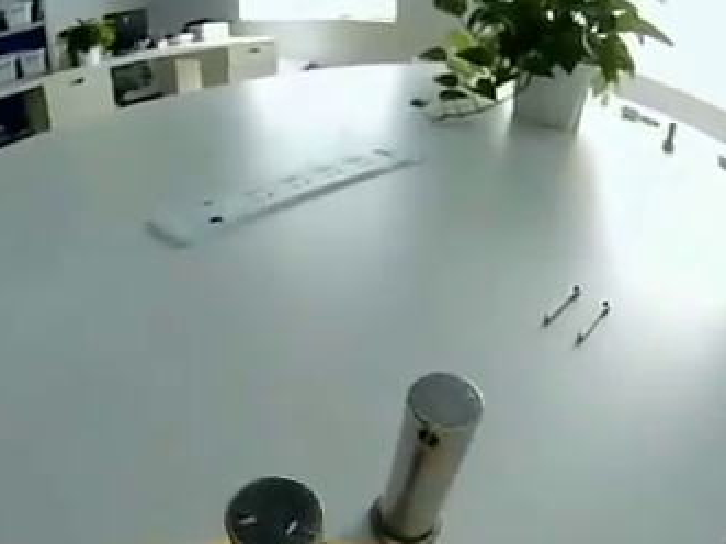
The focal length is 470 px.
Give a pixel on a potted plant, and its distance along the optical axis in inches. (545, 23), 25 in
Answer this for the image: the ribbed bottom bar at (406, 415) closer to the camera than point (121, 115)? Can't see any ribbed bottom bar
Give a pixel on a white power strip, and its distance along the optical axis in inches. (281, 191), 15 in
